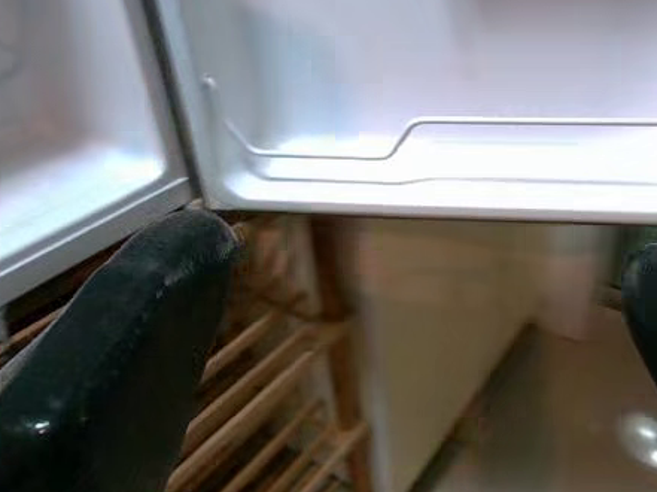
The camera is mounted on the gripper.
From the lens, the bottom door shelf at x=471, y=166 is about 365 millimetres away.
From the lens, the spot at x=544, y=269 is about 935 millimetres away.
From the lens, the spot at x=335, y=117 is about 392 millimetres away.
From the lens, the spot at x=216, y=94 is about 381 millimetres away.
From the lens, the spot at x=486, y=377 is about 888 millimetres away.
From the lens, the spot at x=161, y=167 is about 443 millimetres away.
